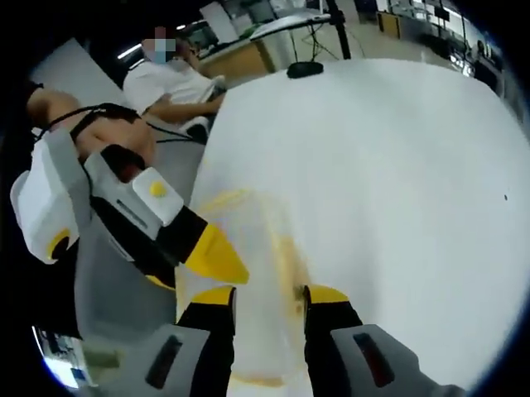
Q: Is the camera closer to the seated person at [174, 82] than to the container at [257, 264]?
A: Nope.
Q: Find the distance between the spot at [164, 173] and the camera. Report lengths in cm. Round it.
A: The camera is 30 cm from the spot at [164, 173].
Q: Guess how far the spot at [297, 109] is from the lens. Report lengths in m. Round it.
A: 0.31 m or so.
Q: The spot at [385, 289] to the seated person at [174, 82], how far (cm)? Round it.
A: Just about 105 cm.
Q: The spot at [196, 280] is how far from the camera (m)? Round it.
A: The depth is 0.23 m.
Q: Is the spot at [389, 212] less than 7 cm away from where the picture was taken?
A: Nope.
